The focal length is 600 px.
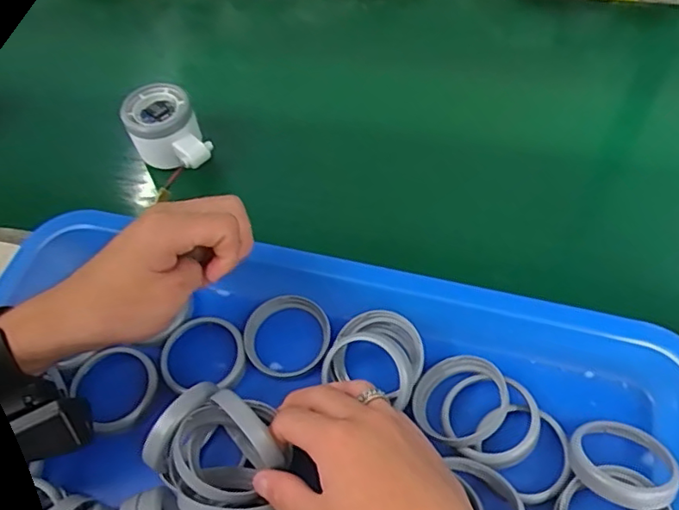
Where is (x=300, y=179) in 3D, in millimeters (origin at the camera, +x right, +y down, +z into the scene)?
(-59, -114, 905)

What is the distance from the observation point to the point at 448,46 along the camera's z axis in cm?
77.4

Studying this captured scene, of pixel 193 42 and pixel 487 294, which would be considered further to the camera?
pixel 193 42

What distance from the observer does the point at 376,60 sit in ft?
2.820

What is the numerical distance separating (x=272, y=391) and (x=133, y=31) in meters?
0.622

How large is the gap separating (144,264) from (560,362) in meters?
0.271

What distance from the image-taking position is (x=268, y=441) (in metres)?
0.325

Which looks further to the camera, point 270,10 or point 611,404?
point 270,10

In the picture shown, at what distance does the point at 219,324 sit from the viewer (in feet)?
1.374

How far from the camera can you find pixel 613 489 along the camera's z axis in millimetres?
329

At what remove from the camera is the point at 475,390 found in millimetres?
388

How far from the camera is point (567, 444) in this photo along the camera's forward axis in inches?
13.99

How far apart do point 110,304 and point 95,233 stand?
0.145 meters

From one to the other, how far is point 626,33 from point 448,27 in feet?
0.656

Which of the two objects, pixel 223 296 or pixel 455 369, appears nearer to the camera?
pixel 455 369

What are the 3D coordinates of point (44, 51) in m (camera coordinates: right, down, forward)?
(-0.484, -0.334, 0.980)

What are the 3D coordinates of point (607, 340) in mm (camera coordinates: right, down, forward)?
(169, 54, 378)

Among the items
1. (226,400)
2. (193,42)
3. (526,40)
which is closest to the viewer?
(226,400)

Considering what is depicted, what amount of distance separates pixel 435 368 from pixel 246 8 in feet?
1.680

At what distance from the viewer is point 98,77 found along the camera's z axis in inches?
38.55

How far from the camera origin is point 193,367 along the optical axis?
1.351 ft

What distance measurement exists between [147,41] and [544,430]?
72.2 cm

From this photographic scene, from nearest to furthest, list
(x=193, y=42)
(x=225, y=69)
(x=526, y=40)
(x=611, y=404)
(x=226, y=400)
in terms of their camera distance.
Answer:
(x=226, y=400) → (x=611, y=404) → (x=526, y=40) → (x=193, y=42) → (x=225, y=69)
